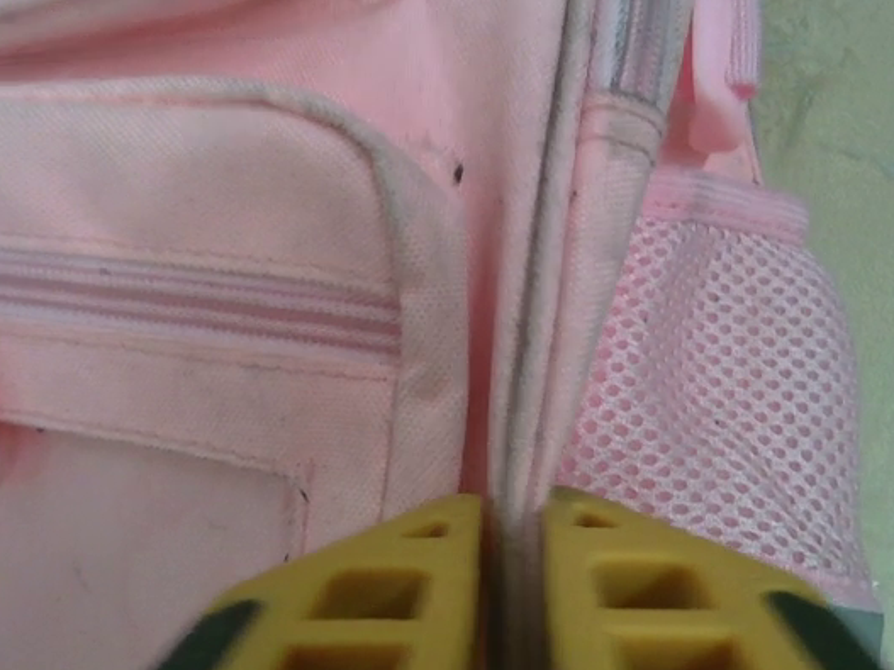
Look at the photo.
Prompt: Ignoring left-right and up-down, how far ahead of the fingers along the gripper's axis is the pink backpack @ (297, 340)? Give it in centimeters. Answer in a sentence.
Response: In the gripper's forward direction, the gap from the tips to the pink backpack @ (297, 340) measures 3 cm.

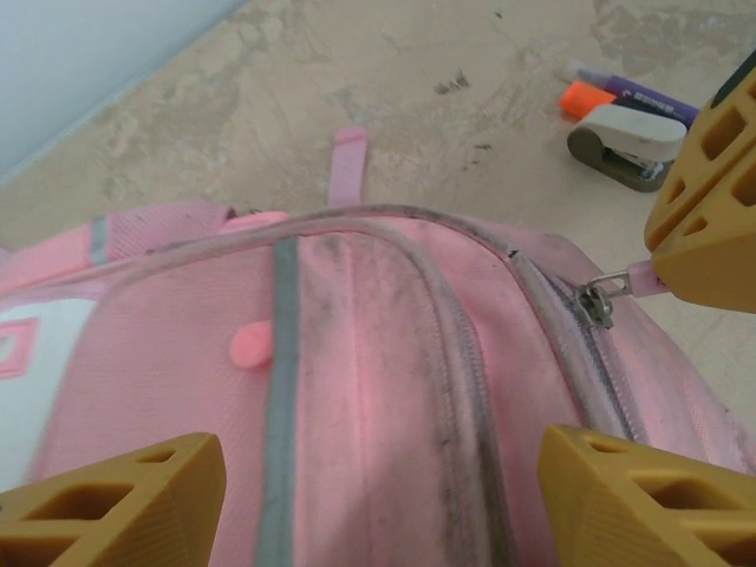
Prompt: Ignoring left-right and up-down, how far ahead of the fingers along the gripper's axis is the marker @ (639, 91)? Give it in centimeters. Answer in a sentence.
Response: In the gripper's forward direction, the gap from the tips to the marker @ (639, 91) measures 29 cm.

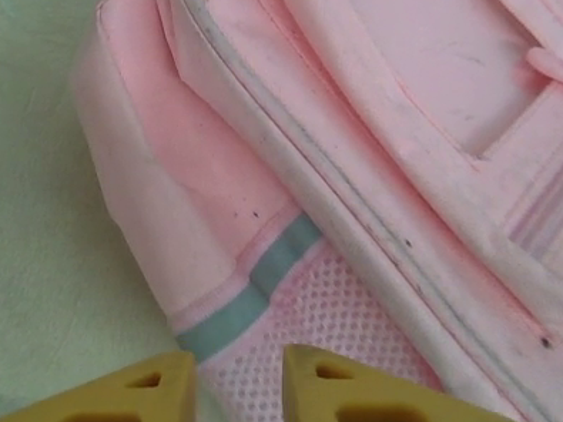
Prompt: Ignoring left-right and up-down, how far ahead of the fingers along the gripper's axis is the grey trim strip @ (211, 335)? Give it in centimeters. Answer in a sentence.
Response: In the gripper's forward direction, the gap from the tips to the grey trim strip @ (211, 335) measures 3 cm.

